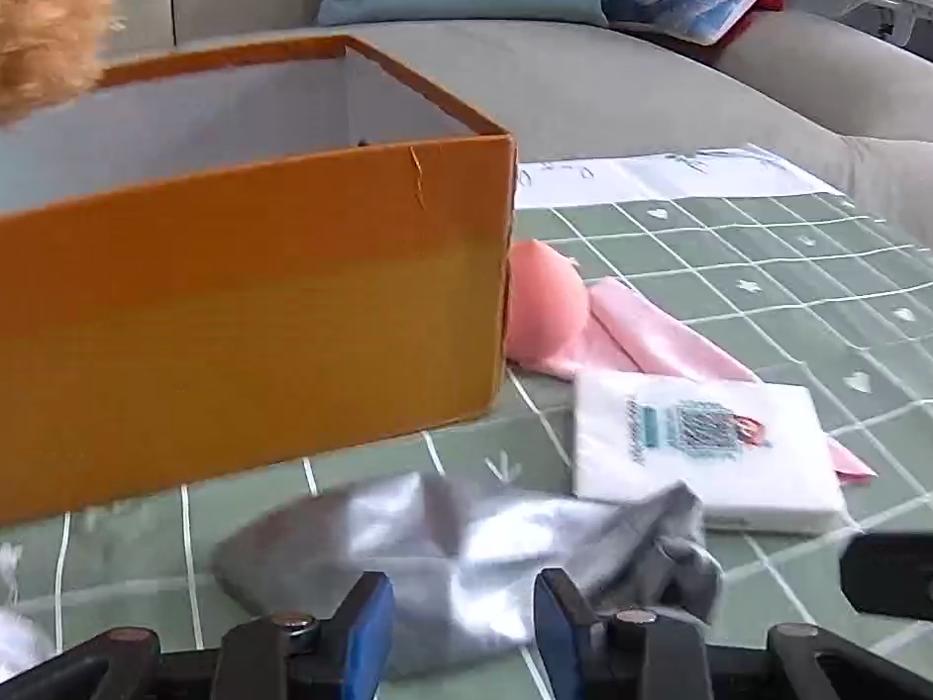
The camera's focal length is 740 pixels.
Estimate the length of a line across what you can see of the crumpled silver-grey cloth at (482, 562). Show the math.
True size ≈ 14.0 cm
Edge pixels: (240, 605), (702, 524)
Size in pixels = √((702 - 240)² + (605 - 524)²) = 469 px
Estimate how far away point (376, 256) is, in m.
0.225
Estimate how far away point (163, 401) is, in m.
0.226
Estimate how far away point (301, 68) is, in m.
0.365
